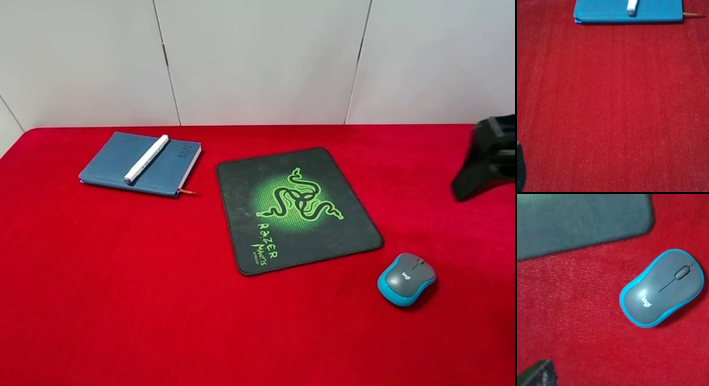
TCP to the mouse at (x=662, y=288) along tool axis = 7 inches.
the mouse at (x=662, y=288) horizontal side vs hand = Right.
